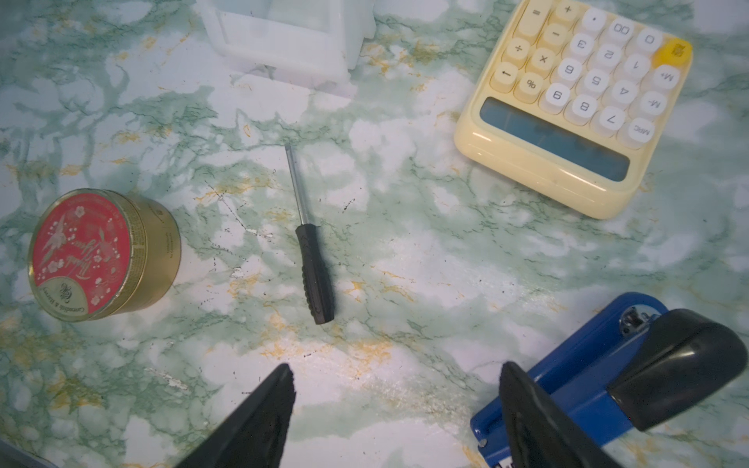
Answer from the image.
Swiping the blue-and-black punch away from the gripper: left or right, from the camera's view? -> right
Is the blue-and-black punch's pixel x-coordinate less than half the image width? -> no
